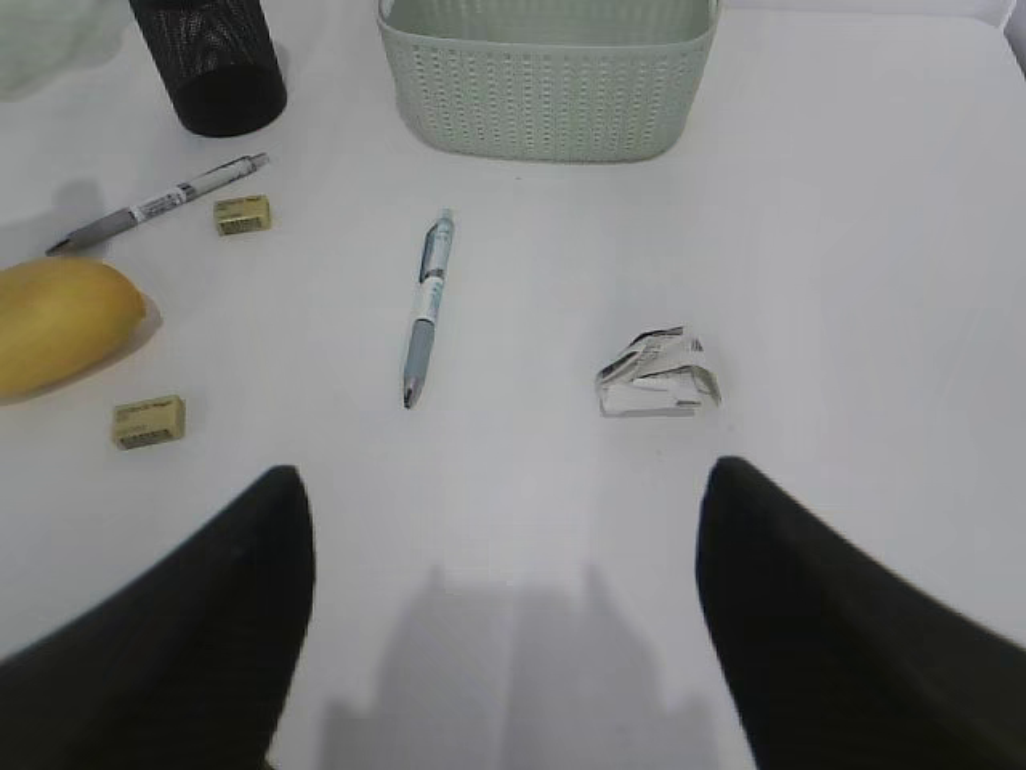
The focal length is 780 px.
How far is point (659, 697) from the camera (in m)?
0.31
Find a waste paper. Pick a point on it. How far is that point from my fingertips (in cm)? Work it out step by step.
Where the fingertips would meet: pixel (508, 520), depth ~ 12.1 cm
Waste paper: pixel (662, 374), depth ~ 40.4 cm
Ahead = object depth - fingertip depth = 40.4 - 12.1 = 28.3 cm
Right of the fingertips ~ 7.6 cm
Down from the fingertips ~ -1.5 cm
Straight-line distance = sqrt(ahead**2 + right**2 + down**2) = sqrt(28.3**2 + 7.6**2 + (-1.5)**2) = 29.3 cm
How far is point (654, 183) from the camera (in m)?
0.50
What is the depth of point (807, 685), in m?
0.09
